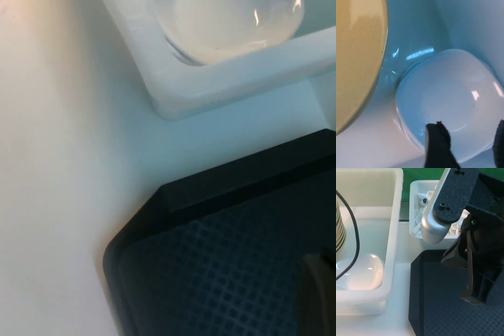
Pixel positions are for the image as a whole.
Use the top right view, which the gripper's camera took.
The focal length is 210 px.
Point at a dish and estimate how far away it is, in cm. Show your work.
Position in the image: (453, 93)
Endpoints: (404, 131), (497, 81)
Size in pixels = sqrt((497 - 404)**2 + (131 - 81)**2) = 106 px
True size ~ 13.1 cm
Depth = focal length * true size / size in pixels = 210 * 13.1 / 106 = 26.0 cm
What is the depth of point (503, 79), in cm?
25.8
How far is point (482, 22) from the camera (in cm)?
26.0
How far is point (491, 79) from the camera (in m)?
0.263
